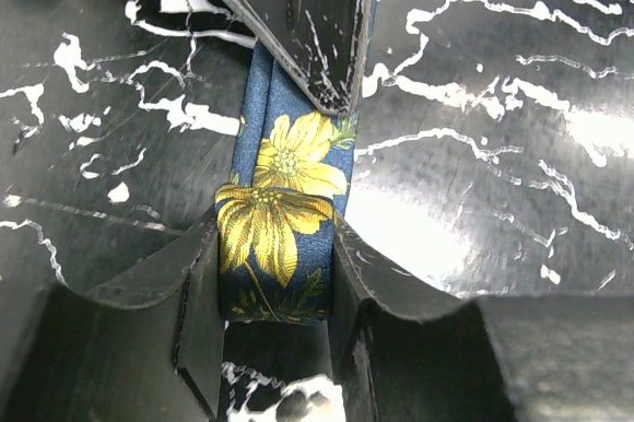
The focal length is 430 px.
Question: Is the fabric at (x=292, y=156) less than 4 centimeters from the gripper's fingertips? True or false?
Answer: True.

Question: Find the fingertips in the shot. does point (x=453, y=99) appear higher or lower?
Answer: Higher.

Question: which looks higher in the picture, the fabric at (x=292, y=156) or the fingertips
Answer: The fabric at (x=292, y=156).

